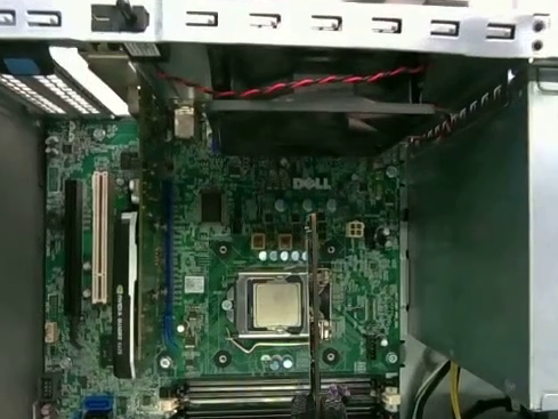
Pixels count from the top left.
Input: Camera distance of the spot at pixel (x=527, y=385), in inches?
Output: 7.0 in.
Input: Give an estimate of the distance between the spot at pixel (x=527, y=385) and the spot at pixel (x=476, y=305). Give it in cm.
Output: 5.2 cm.
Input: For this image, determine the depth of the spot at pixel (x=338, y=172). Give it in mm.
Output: 322 mm.
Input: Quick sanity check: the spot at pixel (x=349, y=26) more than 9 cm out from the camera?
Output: Yes.
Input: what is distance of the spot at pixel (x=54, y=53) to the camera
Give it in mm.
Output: 206 mm.
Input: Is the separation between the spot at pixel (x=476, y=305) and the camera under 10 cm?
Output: No.
